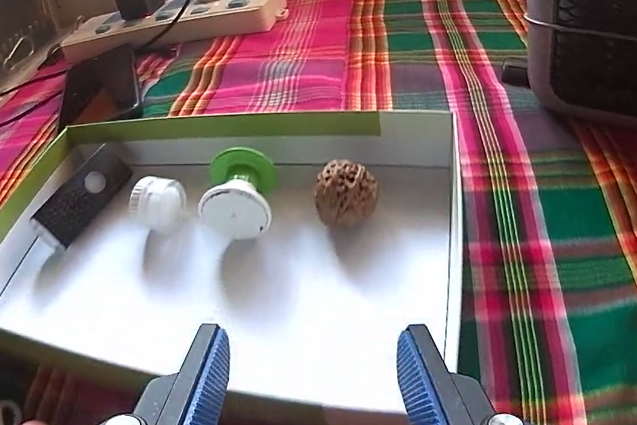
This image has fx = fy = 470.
depth from camera for the walnut at (348, 190)
[millimetres]
204
How about the walnut at (348, 190), does it exceed 15 millimetres across?
Yes.
